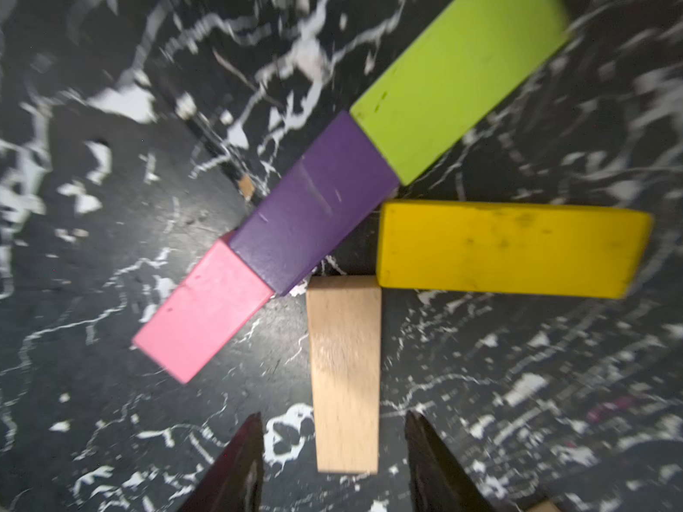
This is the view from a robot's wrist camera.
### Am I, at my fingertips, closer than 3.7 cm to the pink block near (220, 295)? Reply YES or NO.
NO

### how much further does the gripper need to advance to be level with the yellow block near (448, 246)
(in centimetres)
3.4 cm

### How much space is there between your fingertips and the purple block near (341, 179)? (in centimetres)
7.8 cm

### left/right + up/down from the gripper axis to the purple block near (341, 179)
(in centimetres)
Right by 0.1 cm; up by 6.7 cm

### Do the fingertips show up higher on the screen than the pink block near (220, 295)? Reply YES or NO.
NO

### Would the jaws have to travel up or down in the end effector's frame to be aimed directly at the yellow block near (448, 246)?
Up

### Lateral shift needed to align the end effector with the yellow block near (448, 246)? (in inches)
Right by 1.6 in

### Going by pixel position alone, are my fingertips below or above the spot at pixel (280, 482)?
Above

